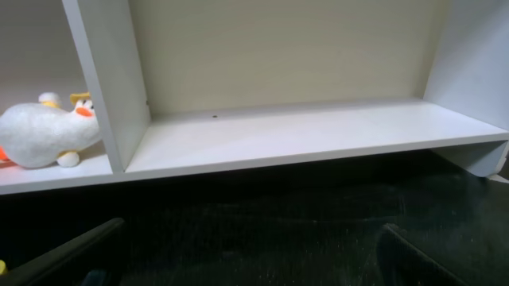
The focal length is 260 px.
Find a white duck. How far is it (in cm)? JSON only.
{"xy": [44, 136], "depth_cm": 28.4}
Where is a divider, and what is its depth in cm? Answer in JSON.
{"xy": [104, 79], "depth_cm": 26.7}
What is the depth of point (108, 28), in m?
0.289
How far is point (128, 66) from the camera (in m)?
0.346
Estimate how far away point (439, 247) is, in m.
0.299
